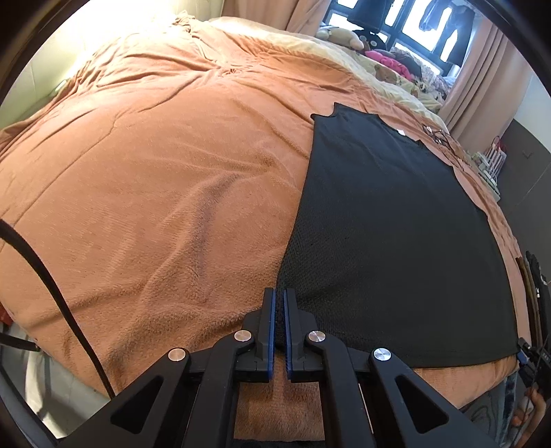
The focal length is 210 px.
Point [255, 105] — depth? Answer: 30.7 cm.
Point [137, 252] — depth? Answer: 11.4 cm.
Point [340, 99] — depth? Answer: 51.6 cm.
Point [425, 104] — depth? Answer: 106.7 cm.
